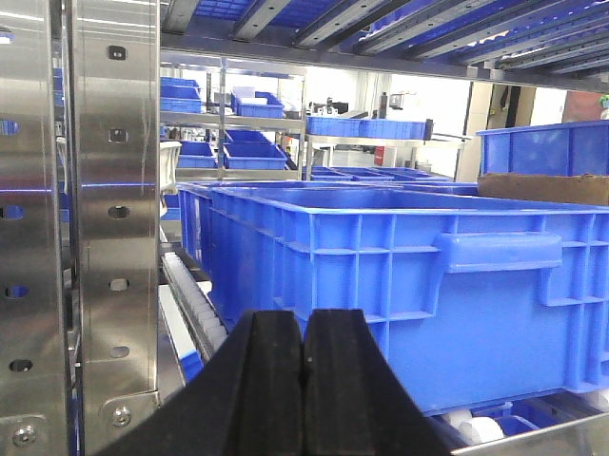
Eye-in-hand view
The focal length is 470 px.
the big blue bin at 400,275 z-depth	34.3 cm
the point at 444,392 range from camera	36.7 cm
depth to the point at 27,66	26.1 cm
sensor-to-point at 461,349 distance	36.9 cm
